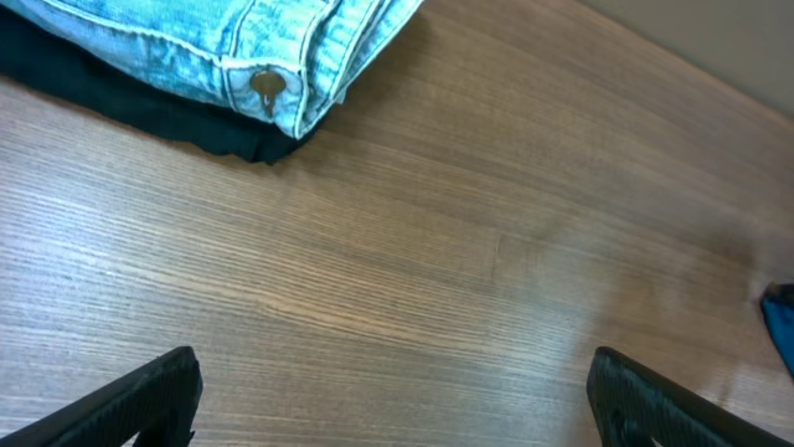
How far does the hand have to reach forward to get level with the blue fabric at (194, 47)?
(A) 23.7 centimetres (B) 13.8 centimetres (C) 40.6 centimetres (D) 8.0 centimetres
(B)
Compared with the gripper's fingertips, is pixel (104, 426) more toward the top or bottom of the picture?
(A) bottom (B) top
(A)
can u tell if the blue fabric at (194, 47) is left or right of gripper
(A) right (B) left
(B)
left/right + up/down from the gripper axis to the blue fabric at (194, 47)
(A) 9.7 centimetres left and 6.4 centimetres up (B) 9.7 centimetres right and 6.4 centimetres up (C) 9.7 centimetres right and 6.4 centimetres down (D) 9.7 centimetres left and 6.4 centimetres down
(A)
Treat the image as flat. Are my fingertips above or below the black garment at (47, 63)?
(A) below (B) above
(A)
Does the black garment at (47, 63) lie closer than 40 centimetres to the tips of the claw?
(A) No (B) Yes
(B)
